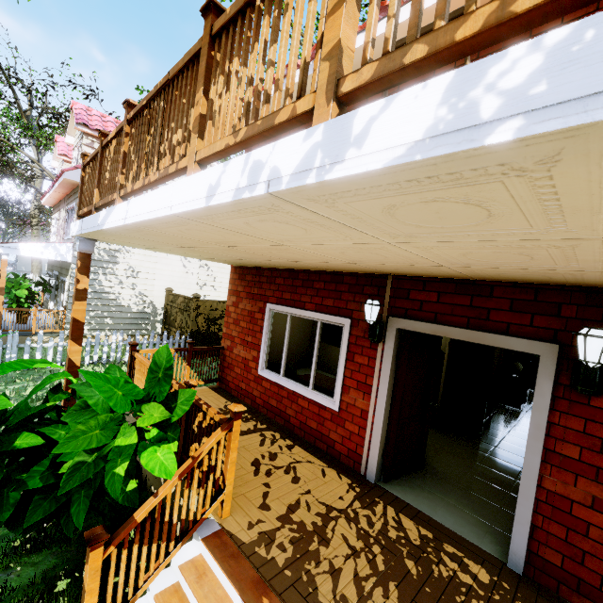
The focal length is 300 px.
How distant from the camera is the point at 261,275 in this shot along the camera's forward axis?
6.12 meters

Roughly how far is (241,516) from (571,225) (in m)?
3.64

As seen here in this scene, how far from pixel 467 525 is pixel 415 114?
438cm

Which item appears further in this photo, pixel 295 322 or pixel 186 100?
pixel 295 322

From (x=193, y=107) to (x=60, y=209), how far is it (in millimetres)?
16871

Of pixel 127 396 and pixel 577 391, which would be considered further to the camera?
pixel 577 391

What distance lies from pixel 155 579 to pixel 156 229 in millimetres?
3173

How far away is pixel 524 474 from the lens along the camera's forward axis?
292cm

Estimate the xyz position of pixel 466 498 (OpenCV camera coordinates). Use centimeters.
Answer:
(217, 260, 396)

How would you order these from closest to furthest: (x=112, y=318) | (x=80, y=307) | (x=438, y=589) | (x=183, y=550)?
(x=438, y=589) → (x=183, y=550) → (x=80, y=307) → (x=112, y=318)

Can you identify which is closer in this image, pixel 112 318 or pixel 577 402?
pixel 577 402

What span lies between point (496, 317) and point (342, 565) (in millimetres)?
2838

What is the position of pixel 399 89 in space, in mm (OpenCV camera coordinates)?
(1370, -2943, 4195)

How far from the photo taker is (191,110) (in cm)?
202

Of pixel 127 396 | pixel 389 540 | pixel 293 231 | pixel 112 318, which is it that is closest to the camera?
pixel 293 231

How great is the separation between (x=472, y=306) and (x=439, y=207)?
267 cm

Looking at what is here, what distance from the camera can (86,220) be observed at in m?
3.85

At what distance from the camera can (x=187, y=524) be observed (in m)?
3.52

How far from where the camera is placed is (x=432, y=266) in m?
2.74

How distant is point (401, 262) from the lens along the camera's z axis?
9.05ft

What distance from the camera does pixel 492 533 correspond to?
3391mm

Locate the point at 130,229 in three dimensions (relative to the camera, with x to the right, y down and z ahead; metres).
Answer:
(-1.67, -0.70, 2.94)

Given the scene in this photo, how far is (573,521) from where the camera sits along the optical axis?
8.83 feet
